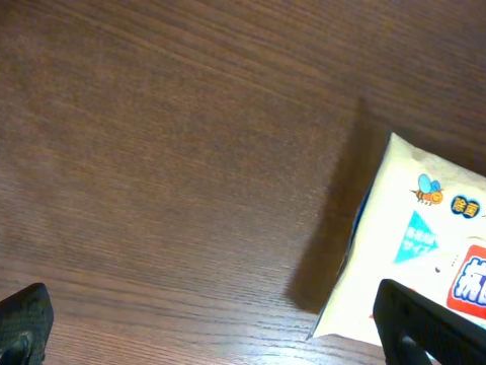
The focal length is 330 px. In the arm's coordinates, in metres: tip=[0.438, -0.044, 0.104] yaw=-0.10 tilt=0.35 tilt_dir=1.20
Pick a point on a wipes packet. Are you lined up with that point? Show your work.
Wipes packet: at (444, 238)
Going straight down, the gripper lands at: (195, 216)
Error right in the image ≈ 0.148 m
Error up in the image ≈ -0.009 m
Image right, in the arm's axes = (cos(yaw), sin(yaw)) = (cos(-0.10), sin(-0.10)) = (0.995, -0.100)
Image up, in the arm's axes = (-sin(yaw), cos(yaw)) = (0.100, 0.995)
Move = error right × image right + error up × image up = 0.148 × (0.995, -0.100) + (-0.009) × (0.100, 0.995) = (0.146, -0.024) m
Target = tip + move = (0.438, -0.044) + (0.146, -0.024) = (0.584, -0.068) m
Distance to move = √(0.146² + (-0.024)²) = 0.148 m
Lined up (within 0.02 m)? 0.148 ≥ 0.02, so no
